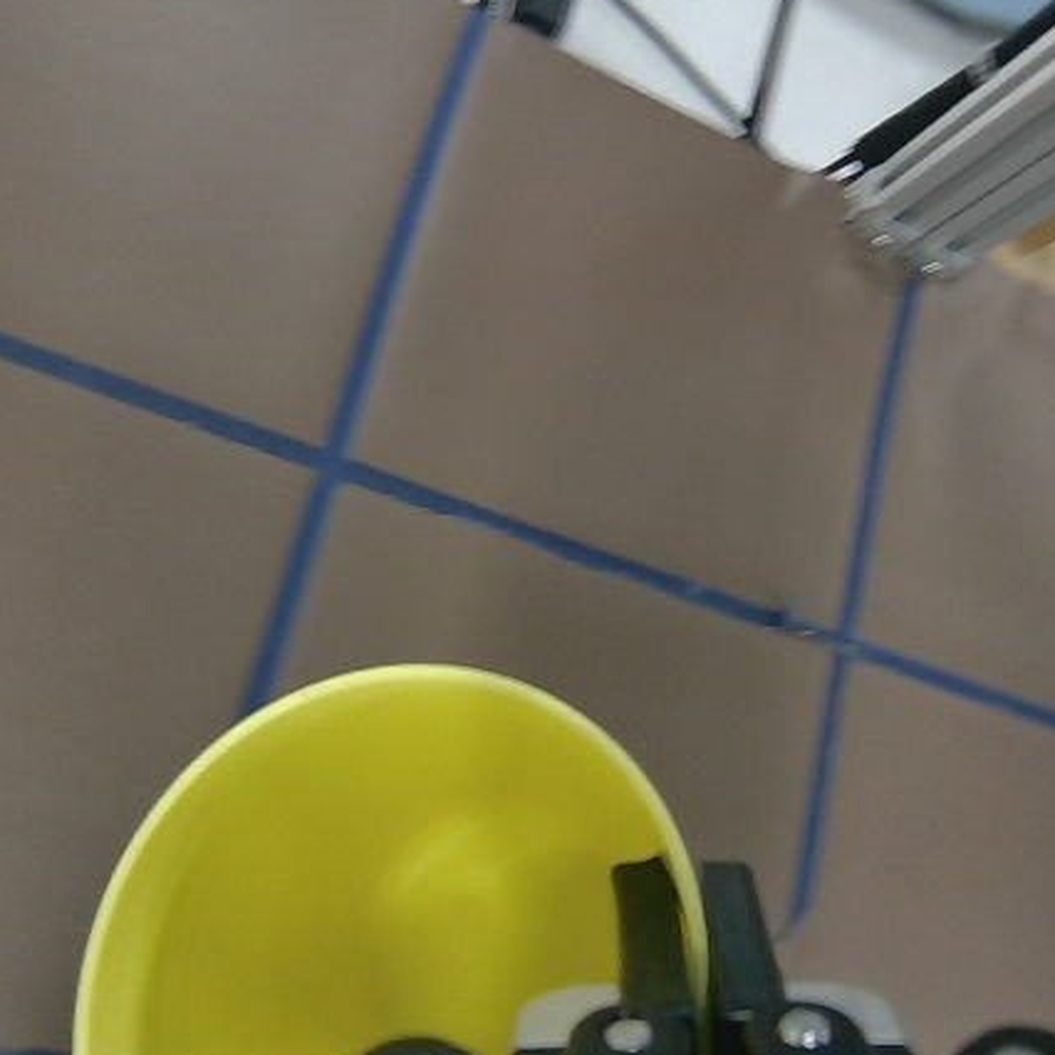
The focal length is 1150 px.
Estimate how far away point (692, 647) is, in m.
0.493
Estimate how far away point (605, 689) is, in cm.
47.7
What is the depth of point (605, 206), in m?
0.531
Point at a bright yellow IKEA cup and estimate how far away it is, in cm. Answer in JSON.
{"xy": [385, 853], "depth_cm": 20.1}
